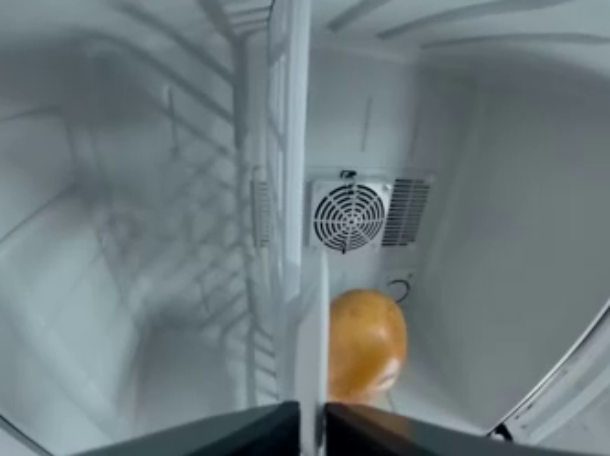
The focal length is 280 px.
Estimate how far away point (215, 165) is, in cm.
24.5
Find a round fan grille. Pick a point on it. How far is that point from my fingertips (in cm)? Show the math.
Where the fingertips would meet: pixel (339, 396), depth ≈ 11.0 cm
Round fan grille: pixel (350, 215), depth ≈ 29.5 cm
Ahead = object depth - fingertip depth = 29.5 - 11.0 = 18.5 cm
Right of the fingertips ≈ 2.5 cm
Down from the fingertips ≈ -11.2 cm
Total distance = √(ahead² + right² + down²) = √(18.5² + 2.5² + (-11.2)²) = 21.8 cm
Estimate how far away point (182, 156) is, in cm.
23.2
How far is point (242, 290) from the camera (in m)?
0.339
